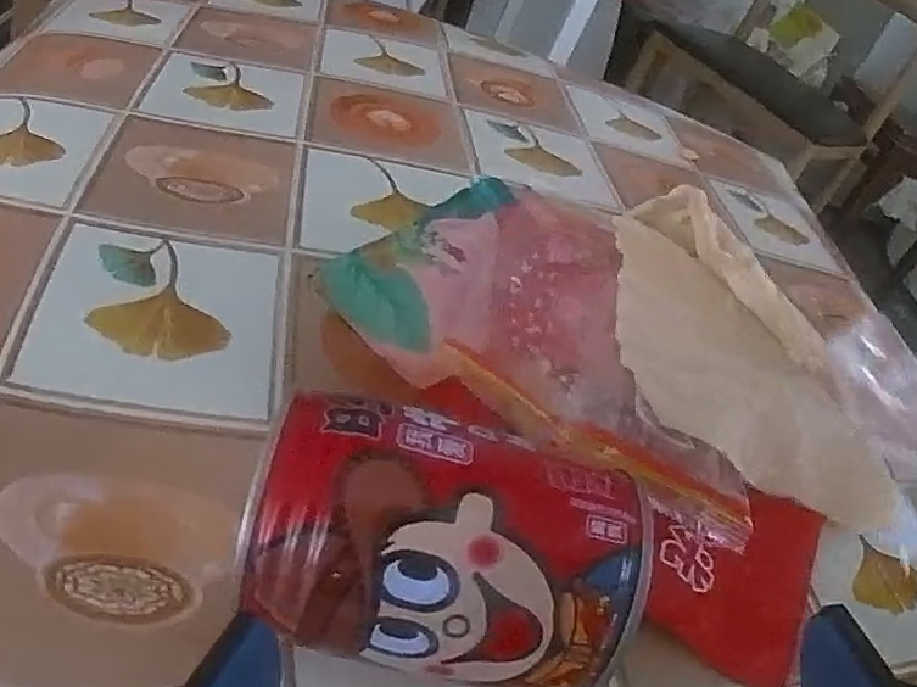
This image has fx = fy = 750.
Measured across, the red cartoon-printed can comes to 60 mm.
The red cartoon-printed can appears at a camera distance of 154 mm.
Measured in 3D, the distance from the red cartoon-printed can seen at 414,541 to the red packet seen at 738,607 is 145 mm.
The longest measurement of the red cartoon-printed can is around 90 mm.
